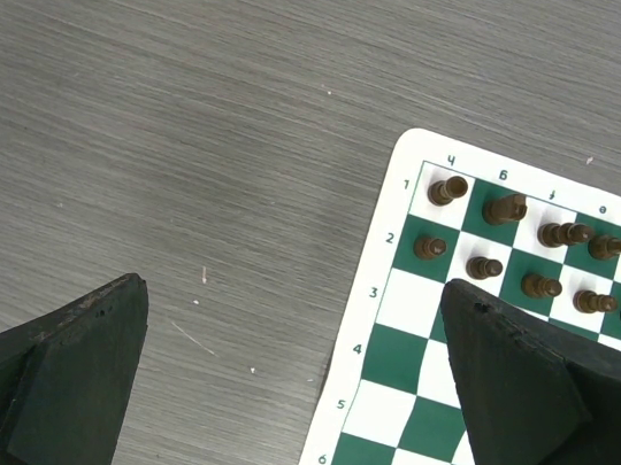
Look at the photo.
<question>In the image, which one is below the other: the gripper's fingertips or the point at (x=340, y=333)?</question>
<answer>the point at (x=340, y=333)</answer>
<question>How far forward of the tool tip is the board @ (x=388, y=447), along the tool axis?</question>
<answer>~1.2 cm</answer>
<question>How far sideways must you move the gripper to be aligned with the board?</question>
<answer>5.8 cm to the right</answer>
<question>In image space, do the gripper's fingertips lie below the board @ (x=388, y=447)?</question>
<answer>no</answer>
